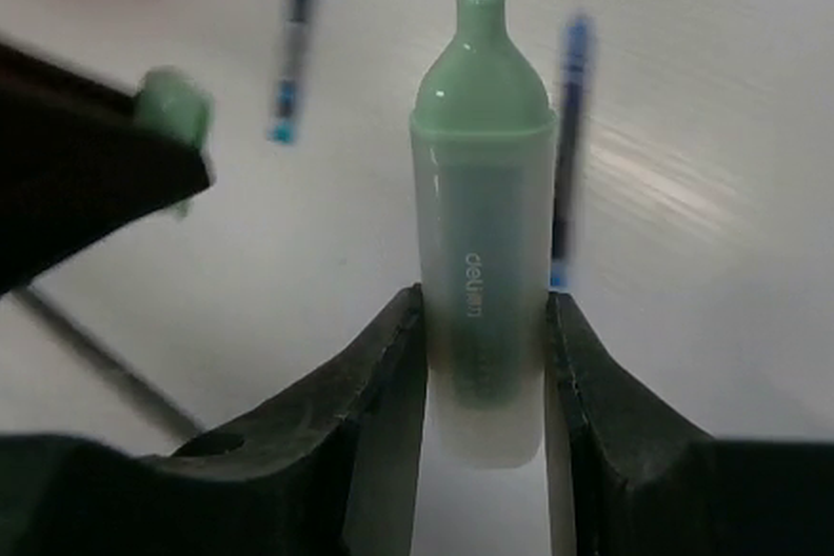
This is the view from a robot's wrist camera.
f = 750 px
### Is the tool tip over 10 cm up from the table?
Yes.

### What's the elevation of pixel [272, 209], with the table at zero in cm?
0.0 cm.

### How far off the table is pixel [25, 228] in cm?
16.9 cm.

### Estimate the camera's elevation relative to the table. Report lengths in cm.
29.6 cm.

